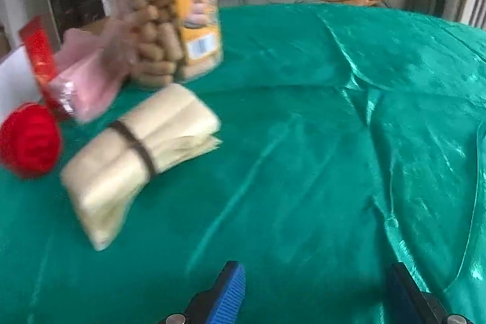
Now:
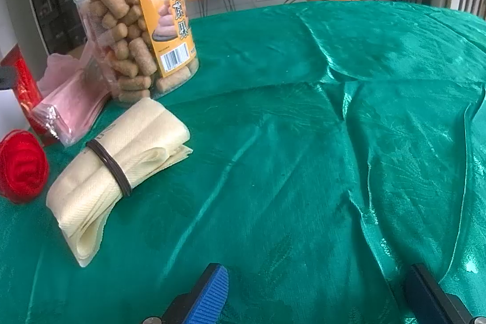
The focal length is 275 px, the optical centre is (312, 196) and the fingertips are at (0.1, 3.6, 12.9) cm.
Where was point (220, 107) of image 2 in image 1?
[248, 101]
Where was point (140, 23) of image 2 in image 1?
[171, 8]
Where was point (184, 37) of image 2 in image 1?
[213, 27]
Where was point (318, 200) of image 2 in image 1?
[345, 201]
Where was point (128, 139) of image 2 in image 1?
[158, 124]
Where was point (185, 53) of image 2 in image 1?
[212, 43]
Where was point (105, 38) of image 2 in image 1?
[134, 19]
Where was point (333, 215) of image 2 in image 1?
[360, 216]
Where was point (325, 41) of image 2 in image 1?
[348, 46]
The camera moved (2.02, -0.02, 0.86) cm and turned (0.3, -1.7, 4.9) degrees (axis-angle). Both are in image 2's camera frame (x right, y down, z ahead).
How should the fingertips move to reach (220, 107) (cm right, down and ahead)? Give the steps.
Same point in image 1: (248, 101)
Lens distortion: too large to triangulate
Depth ≈ 20.1 cm
Right of the camera ≈ -7.2 cm
Down from the camera ≈ -7.0 cm
Offset = (right, down, depth) - fingertips = (-7.2, -7.0, 20.1) - (0.1, 3.6, 12.9) = (-7.3, -10.6, 7.2) cm
Would closing now pinch that exact spot? no
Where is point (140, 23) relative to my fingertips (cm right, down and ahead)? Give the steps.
Same point in image 1: (171, 8)
Lens distortion: too large to triangulate
Depth ≈ 16.5 cm
Right of the camera ≈ -14.6 cm
Down from the camera ≈ -14.7 cm
Offset = (right, down, depth) - fingertips = (-14.6, -14.7, 16.5) - (0.1, 3.6, 12.9) = (-14.7, -18.3, 3.6) cm
Would closing now pinch that exact spot? no
